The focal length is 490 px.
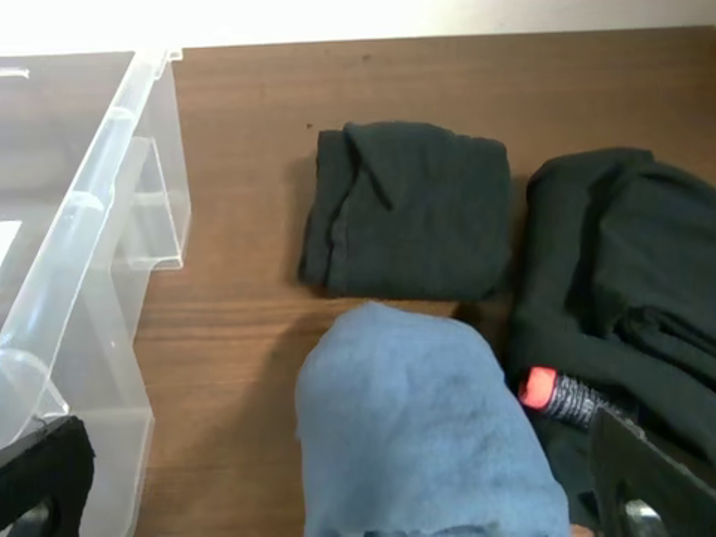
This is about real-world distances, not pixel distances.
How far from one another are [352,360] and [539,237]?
0.146 meters

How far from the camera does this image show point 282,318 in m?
0.284

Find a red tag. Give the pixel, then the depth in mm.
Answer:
(537, 390), 208 mm

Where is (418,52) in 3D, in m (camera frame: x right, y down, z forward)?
(0.067, -0.242, 0.546)

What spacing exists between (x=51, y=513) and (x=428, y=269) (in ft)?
0.719

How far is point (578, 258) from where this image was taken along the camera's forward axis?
0.874ft

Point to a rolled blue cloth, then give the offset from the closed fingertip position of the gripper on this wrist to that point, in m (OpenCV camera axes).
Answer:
(422, 425), offset (0.030, 0.020, 0.074)

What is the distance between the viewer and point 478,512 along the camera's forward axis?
0.142 m

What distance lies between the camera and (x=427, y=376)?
18.8cm

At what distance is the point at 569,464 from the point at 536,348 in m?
0.048

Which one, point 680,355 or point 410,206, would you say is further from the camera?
point 410,206

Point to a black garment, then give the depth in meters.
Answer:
(655, 284), 0.244 meters

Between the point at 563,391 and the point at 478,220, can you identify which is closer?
the point at 563,391

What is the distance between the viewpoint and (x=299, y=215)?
1.144 ft

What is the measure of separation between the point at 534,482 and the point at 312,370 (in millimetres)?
88

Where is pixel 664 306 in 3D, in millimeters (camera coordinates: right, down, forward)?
(139, 17, 230)

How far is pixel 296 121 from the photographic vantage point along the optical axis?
0.438 meters

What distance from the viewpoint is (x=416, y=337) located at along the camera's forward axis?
20.3cm

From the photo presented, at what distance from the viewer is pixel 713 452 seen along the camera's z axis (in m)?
0.196

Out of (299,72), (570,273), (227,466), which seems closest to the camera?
(227,466)
